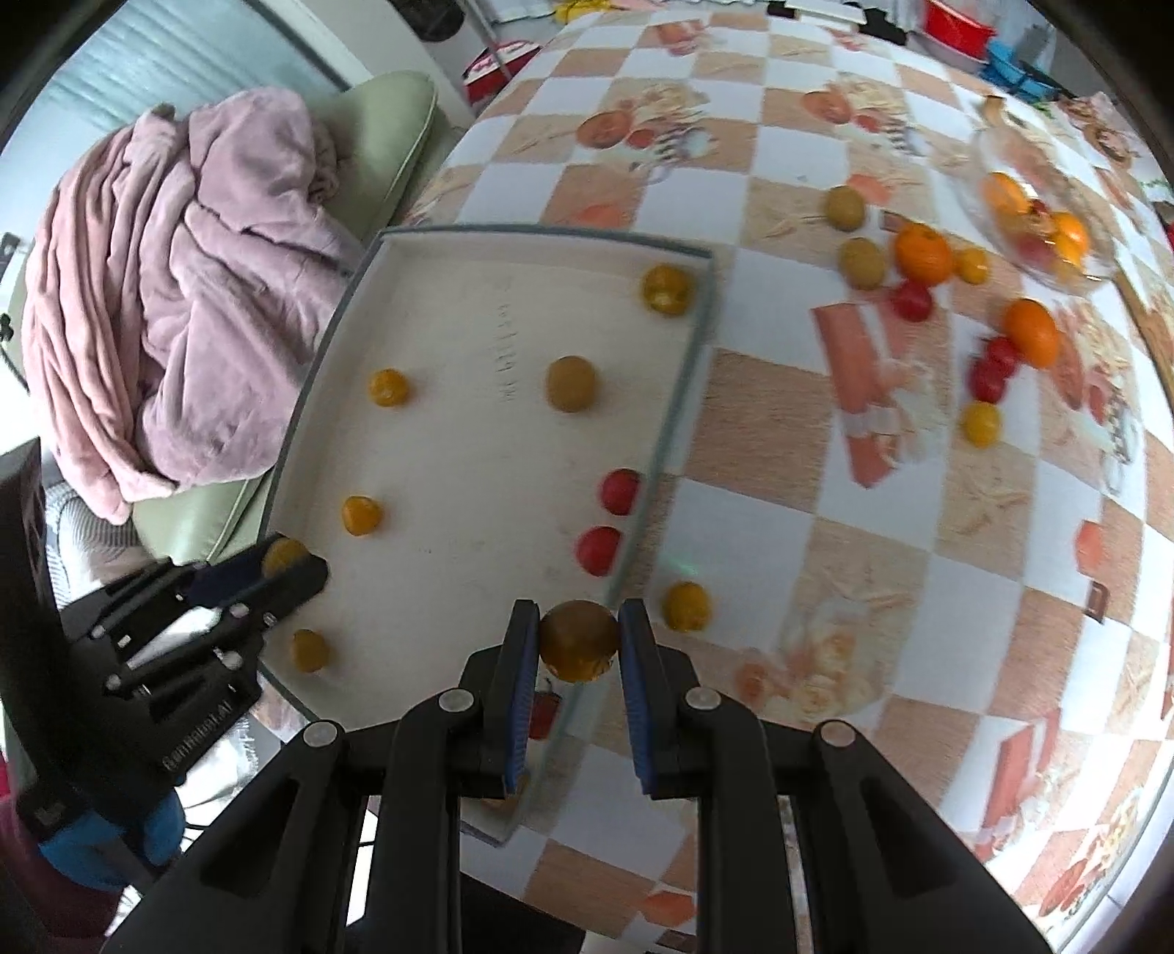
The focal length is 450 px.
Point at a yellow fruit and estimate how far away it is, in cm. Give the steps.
Pixel: (687, 607)
Endpoints: (686, 581), (686, 631)
Size in pixels = 631 − 581 = 50 px
Actual size ≈ 2.1 cm
Distance = focal length × actual size / size in pixels = 450 × 2.1 / 50 = 18.9 cm
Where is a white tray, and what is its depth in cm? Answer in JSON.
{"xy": [483, 478], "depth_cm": 22.2}
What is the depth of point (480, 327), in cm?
23.6
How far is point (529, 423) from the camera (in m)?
0.22
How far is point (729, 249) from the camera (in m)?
0.21
